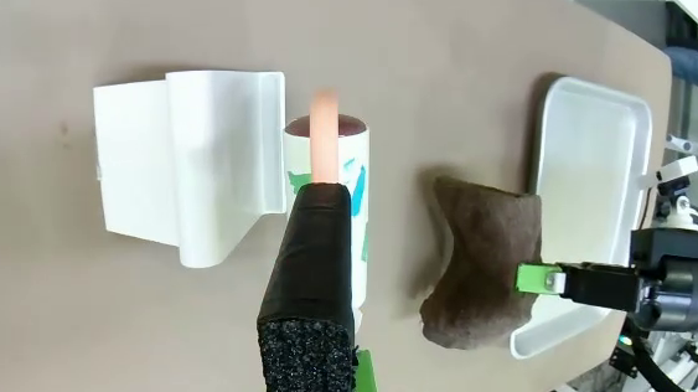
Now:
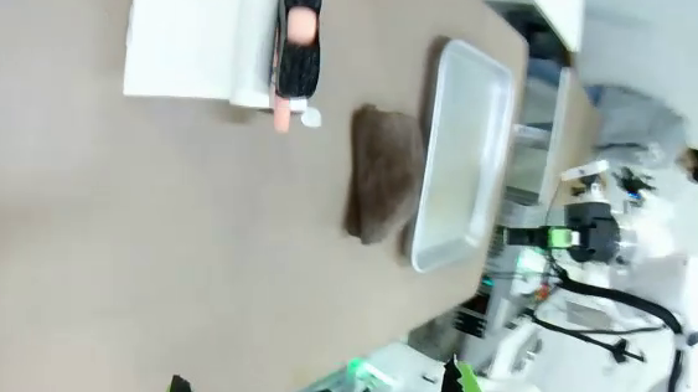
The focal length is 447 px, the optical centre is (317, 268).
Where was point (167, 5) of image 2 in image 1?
[120, 137]
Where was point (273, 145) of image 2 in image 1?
hidden
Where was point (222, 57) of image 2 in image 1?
[170, 201]
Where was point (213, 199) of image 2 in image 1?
[229, 315]
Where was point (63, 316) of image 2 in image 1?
out of view
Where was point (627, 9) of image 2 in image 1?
out of view
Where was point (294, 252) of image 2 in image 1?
hidden
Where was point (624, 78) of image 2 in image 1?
out of view
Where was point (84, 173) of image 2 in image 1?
[80, 305]
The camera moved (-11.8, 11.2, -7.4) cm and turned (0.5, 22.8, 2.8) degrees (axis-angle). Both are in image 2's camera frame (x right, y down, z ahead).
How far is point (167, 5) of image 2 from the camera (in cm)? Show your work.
In image 1: (120, 137)
Lens distortion: too large to triangulate
Depth ≈ 26.8 cm
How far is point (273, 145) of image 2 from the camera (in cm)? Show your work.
In image 1: hidden, so can't triangulate
Depth ≈ 41.8 cm
